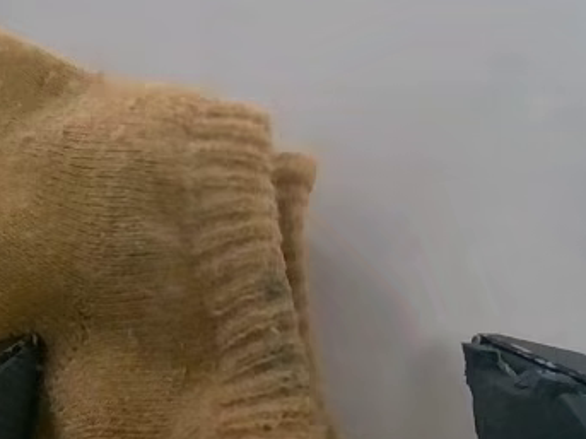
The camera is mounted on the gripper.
The point at (243, 357) appears at a camera distance of 0.085 m.
In camera coordinates, the point at (130, 347) has a depth of 0.091 m.
Along the camera's viewing axis, the ribbed cuff at (222, 325) is 0.089 m out.
Between the point at (234, 386) and the point at (9, 91), the nearer to the camera turns out to be the point at (234, 386).
The camera is separated from the point at (306, 188) by 0.112 m.
The camera sees the point at (498, 374) at a depth of 0.091 m.
The estimated depth of the point at (566, 427) from the camera is 0.075 m.
